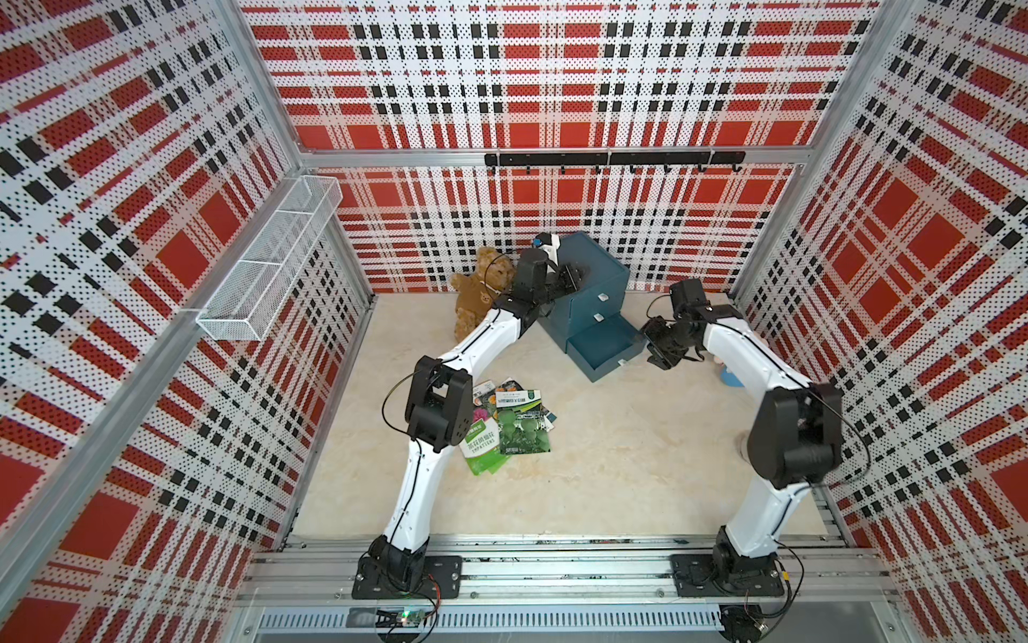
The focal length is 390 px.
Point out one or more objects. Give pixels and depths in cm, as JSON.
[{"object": "black hook rail", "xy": [736, 159], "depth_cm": 90.9}]
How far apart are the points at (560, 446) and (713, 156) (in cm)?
75.6
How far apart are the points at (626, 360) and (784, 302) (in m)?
0.462
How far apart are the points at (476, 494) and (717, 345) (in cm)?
58.3
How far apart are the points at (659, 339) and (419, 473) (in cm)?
53.5
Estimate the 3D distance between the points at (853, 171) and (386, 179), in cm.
106.3
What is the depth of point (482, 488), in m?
0.867
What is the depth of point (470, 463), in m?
0.890
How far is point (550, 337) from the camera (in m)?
1.132
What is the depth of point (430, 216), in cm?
107.6
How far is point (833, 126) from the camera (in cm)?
85.6
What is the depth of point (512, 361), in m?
1.083
